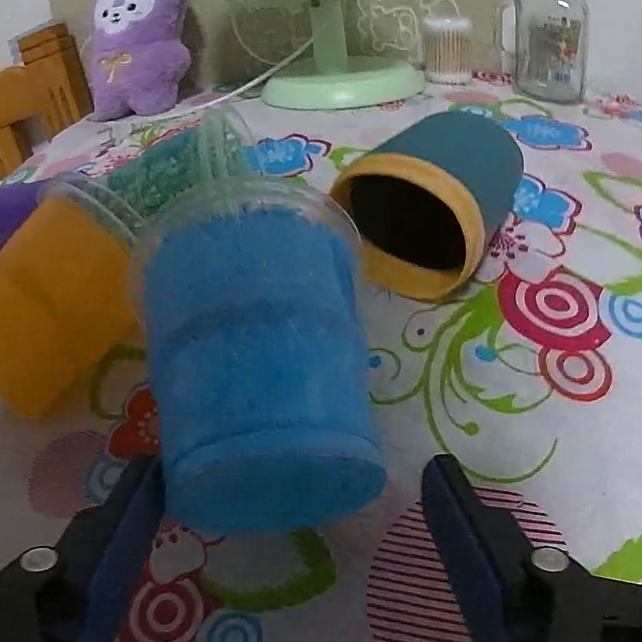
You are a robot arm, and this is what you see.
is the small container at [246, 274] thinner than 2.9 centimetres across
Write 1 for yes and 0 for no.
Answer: 0
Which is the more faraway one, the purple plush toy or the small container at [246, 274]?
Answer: the purple plush toy
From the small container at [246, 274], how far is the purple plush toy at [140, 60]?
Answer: about 49.2 centimetres
